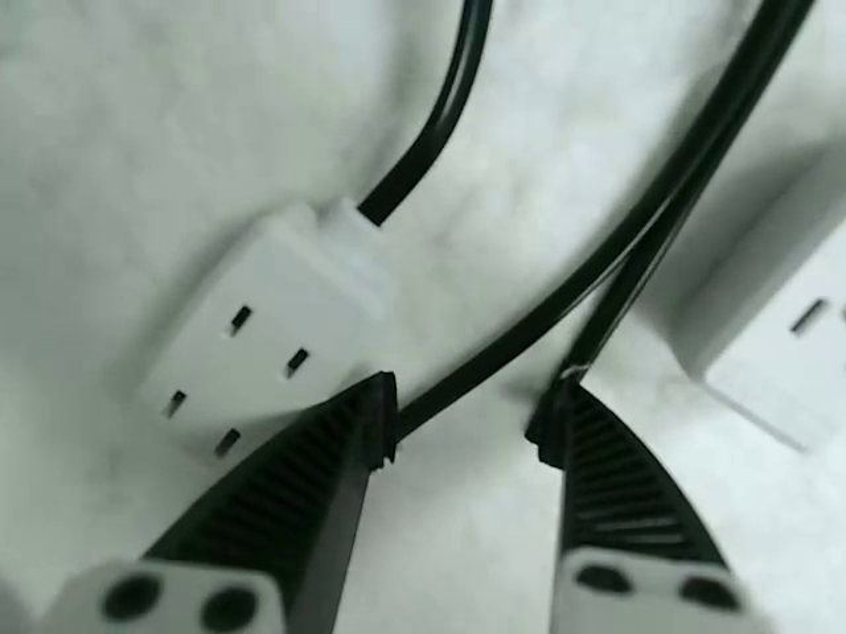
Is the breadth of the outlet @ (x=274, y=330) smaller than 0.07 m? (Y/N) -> Y
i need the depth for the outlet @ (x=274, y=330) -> ~4.3 in
